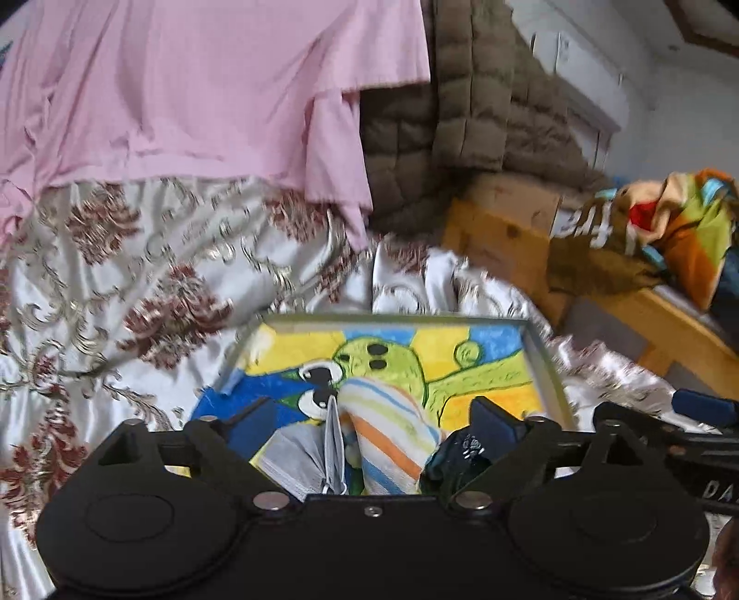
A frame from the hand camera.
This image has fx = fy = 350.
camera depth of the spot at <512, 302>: 46.8 cm.
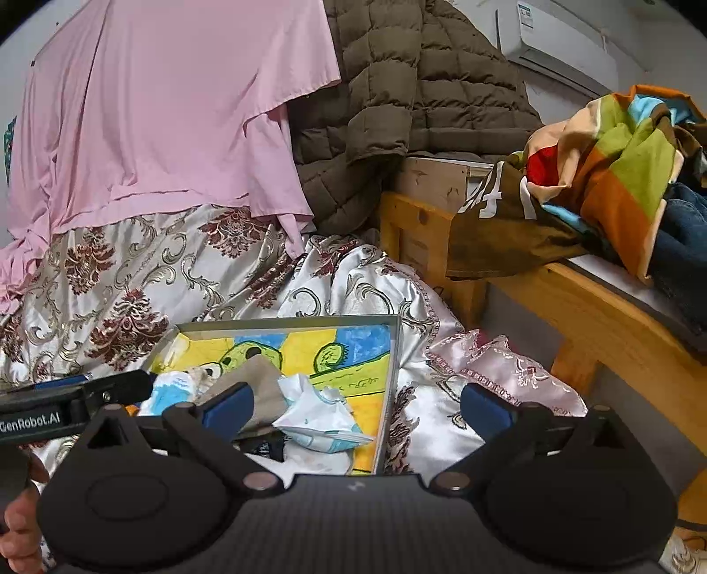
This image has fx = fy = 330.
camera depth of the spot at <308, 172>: 66.1 cm.
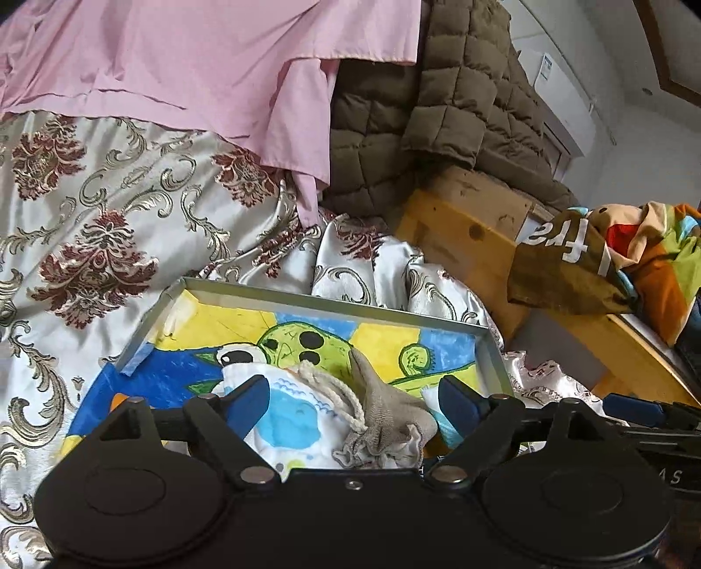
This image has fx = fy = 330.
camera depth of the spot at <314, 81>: 50.8 cm.
